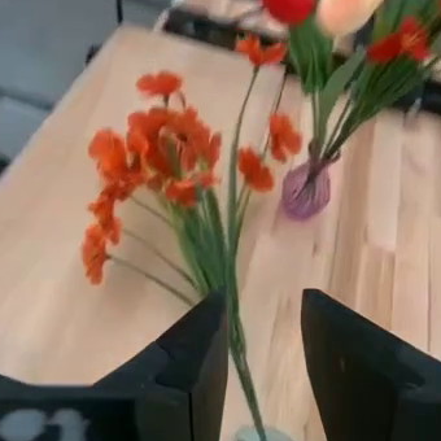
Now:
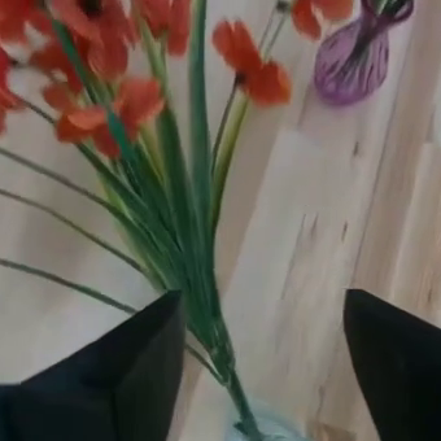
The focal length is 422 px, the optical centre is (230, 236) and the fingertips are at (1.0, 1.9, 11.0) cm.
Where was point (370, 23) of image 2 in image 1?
[315, 164]
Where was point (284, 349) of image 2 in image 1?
[274, 396]
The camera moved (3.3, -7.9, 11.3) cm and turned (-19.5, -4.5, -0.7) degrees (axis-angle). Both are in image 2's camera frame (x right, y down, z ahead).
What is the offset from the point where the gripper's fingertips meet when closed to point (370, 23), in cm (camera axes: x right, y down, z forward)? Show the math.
Match in image 1: (315, 164)
Lens distortion: small, but the parallax is too slight for a reliable depth
Depth by eye ≈ 29.6 cm
Right of the camera ≈ 9.9 cm
Down from the camera ≈ -15.1 cm
Offset = (right, down, depth) - fingertips = (9.9, -15.1, 29.6) - (1.0, 1.9, 11.0) = (8.9, -17.0, 18.6) cm
Would the fingertips close on that exact spot? no
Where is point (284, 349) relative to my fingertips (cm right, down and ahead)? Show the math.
Match in image 1: (274, 396)
Lens distortion: small
With the camera's turn undone = (274, 396) rotated by (19.5, 4.5, 0.7) degrees = (303, 247)
Disparity in y = 247 - 349 = -102 px
Pixels from centre = 247 - 236 = 11 px
Depth = (focal length × move down - pixels from centre × move ahead) / disparity = (422 × (-7.9) - 11 × 11.3) / (-102) = (-3333.8 - 124.3) / (-102) = -3458.1 / (-102) = 33.9 cm
Right of the camera = (x - centre x) × depth / focal length = (284 - 230) × 33.9 / 422 = 4.3 cm
Down from the camera = (y - centre y) × depth / focal length = (349 - 236) × 33.9 / 422 = 9.1 cm
Offset = (right, down, depth) - fingertips = (4.3, 9.1, 33.9) - (1.0, 1.9, 11.0) = (3.3, 7.2, 22.9) cm
Would the fingertips close on that exact spot? no
